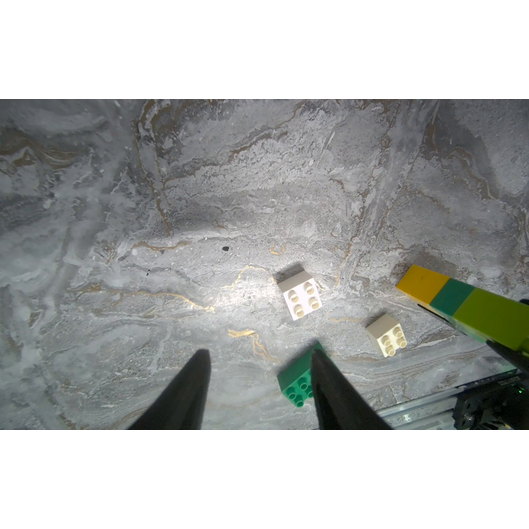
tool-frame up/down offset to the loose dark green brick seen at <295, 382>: 11.9 centimeters down
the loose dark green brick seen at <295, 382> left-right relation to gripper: right
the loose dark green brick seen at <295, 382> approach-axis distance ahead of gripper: 6.1 centimeters
